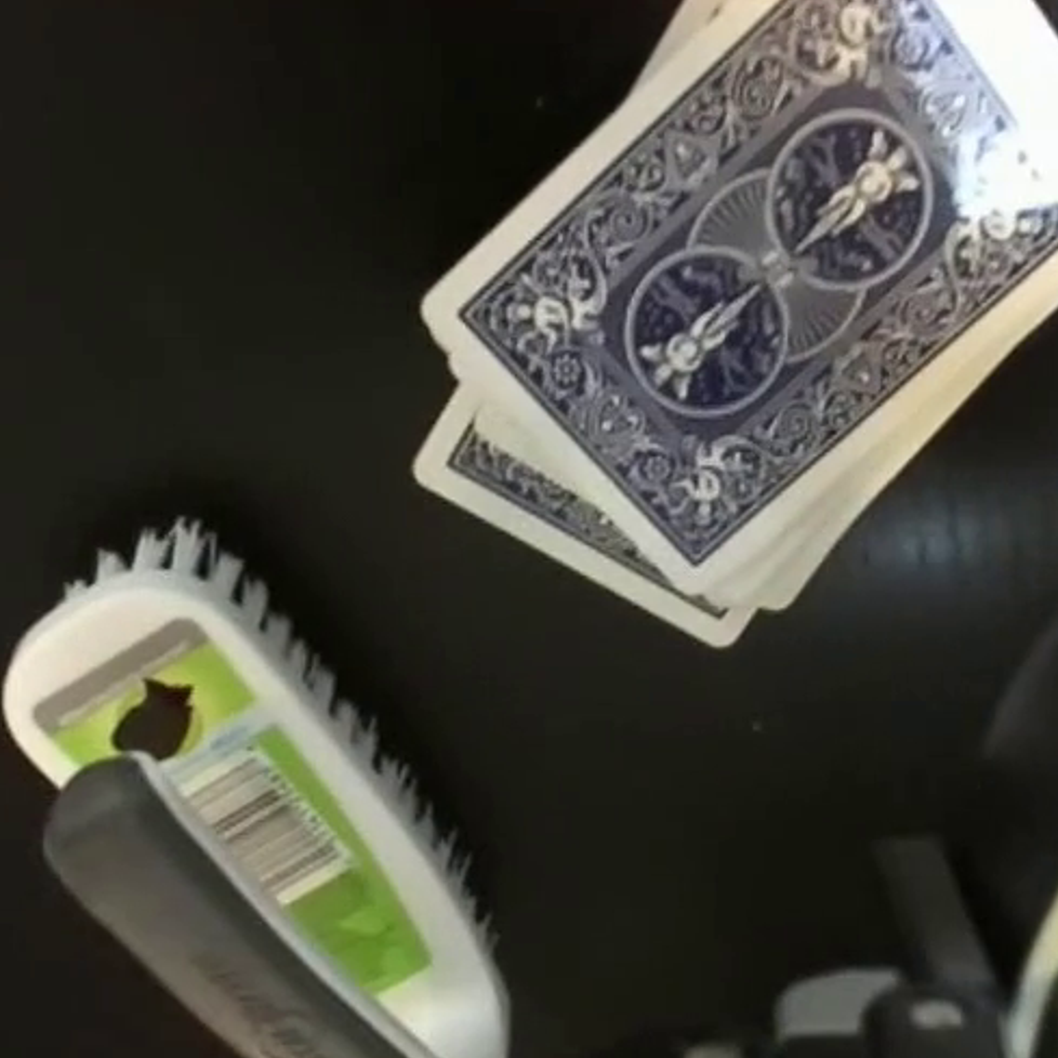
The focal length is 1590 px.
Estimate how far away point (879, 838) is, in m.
0.305
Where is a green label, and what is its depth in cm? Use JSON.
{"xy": [159, 706], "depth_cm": 23.9}
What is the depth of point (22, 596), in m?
0.258
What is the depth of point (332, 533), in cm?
26.0
